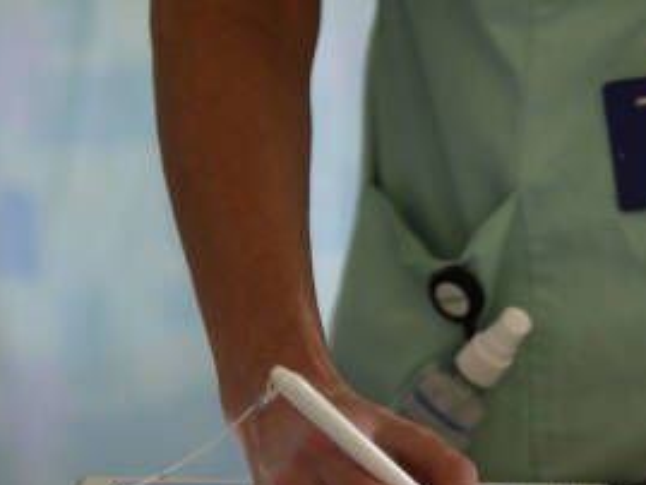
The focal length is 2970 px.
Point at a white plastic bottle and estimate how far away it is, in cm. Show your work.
Location: (467, 380)
Edges: (426, 423), (524, 310)
Size in the image = sqrt((524 - 426)**2 + (423 - 310)**2) = 150 px
Real size ~ 7.8 cm
Distance = focal length * real size / size in the image = 2970 * 7.8 / 150 = 154.4 cm
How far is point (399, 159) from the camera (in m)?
1.580
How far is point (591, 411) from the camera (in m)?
1.551
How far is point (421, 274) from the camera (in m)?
1.551
